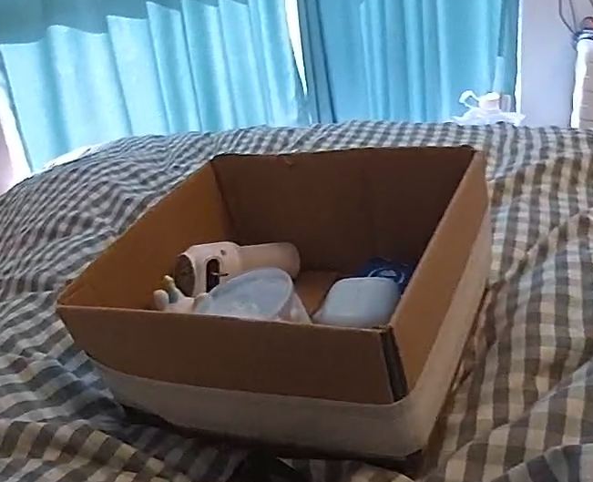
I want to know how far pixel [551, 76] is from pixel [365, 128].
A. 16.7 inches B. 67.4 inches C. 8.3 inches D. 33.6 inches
B
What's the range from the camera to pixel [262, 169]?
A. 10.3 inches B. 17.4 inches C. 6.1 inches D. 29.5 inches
B
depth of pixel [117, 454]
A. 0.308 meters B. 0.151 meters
A
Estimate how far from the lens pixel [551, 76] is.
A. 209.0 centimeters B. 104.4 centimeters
A
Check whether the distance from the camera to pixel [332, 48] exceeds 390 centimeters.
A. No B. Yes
A
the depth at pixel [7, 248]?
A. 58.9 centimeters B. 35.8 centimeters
A
